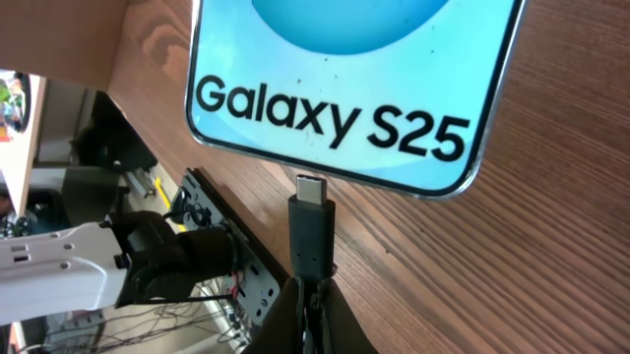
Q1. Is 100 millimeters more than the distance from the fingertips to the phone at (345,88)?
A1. yep

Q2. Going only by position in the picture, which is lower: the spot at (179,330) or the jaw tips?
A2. the spot at (179,330)

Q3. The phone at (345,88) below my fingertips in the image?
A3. nope

